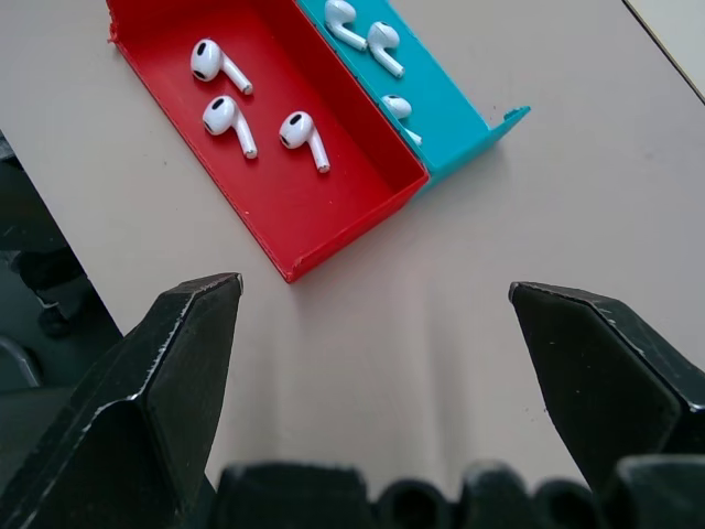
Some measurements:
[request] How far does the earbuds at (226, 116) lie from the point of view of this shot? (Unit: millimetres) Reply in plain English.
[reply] About 193 millimetres.
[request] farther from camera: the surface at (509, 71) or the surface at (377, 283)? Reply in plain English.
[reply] I think the surface at (509, 71).
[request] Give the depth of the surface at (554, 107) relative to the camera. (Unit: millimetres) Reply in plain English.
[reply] Around 261 millimetres.
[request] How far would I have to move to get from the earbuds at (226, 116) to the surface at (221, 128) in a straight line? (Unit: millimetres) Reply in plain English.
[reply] It's about 6 millimetres.
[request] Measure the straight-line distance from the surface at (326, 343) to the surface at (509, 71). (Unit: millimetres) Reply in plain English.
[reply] They're about 198 millimetres apart.
